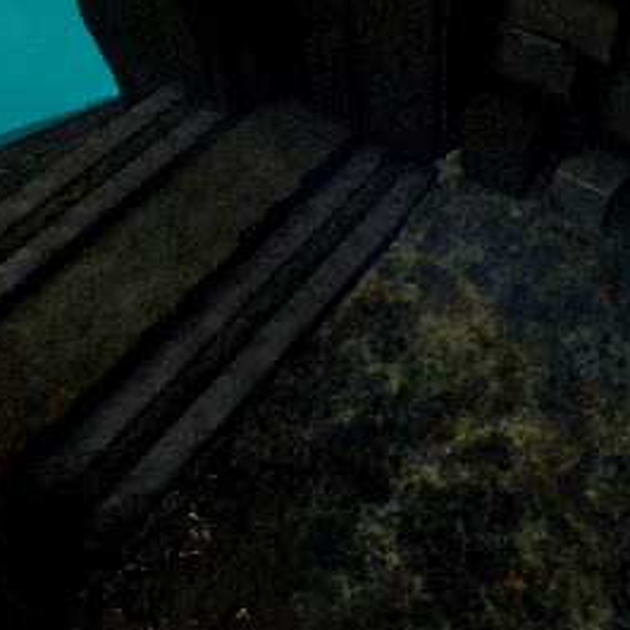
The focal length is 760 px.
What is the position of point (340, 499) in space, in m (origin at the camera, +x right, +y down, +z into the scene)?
(0.14, 0.73, 3.32)

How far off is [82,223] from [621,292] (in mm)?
2761

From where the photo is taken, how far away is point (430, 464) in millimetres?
3339

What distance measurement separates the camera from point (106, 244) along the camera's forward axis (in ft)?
13.5

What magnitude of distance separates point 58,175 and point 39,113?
4.30m

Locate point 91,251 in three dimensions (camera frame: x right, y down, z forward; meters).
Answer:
(-1.05, -0.34, 4.11)

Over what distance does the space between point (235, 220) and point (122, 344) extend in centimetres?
81

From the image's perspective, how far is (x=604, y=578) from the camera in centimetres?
299

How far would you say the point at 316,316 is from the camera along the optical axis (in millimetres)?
3759

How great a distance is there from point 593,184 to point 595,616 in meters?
1.86

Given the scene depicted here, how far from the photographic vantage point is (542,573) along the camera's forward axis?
9.97 ft

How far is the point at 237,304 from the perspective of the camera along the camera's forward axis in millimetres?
3840

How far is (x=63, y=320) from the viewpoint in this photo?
154 inches

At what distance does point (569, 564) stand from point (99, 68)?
7456mm

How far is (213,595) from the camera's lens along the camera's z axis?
321cm

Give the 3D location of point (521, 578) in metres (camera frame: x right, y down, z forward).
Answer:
(0.82, 1.01, 3.04)

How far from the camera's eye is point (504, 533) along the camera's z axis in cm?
314
